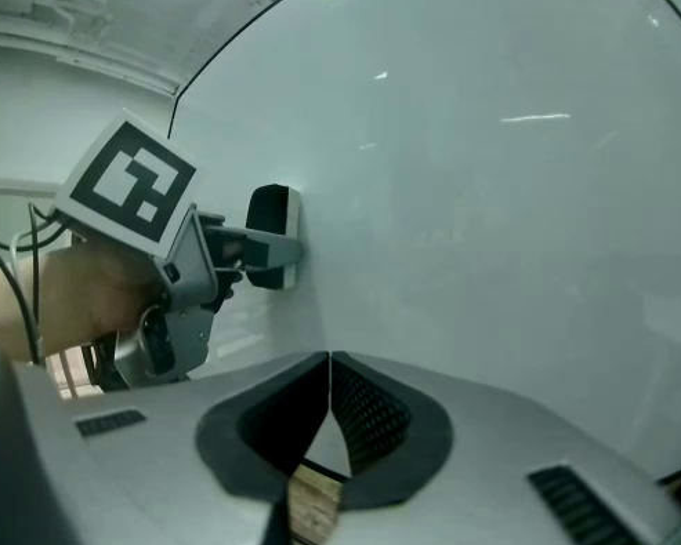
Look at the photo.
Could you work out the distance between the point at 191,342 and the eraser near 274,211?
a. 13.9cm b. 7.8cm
a. 13.9cm

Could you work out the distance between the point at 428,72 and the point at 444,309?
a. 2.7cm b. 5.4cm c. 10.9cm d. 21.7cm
d. 21.7cm

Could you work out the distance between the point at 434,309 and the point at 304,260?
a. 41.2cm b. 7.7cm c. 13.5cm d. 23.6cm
c. 13.5cm

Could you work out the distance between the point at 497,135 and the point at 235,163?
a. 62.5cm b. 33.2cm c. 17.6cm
b. 33.2cm

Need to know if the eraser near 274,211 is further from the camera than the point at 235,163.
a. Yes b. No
b. No

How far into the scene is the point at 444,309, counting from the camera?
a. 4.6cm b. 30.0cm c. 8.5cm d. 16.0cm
d. 16.0cm

